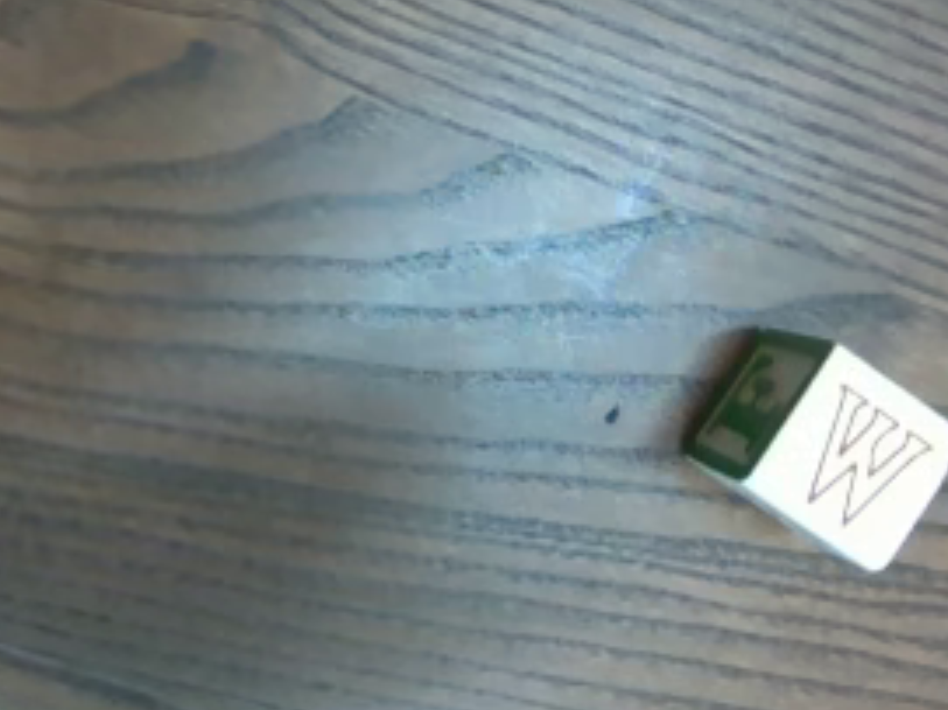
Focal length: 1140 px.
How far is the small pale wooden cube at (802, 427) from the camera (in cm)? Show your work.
Physical size ≈ 3.9 cm
Opposite edges: (733, 381), (925, 509)
Size in the image = √((925 - 733)² + (509 - 381)²) = 231 px
Distance = focal length × physical size / size in the image = 1140 × 3.9 / 231 = 19.2 cm
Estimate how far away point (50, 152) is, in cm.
21.0
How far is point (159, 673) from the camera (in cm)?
21.7
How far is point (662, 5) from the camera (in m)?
0.219
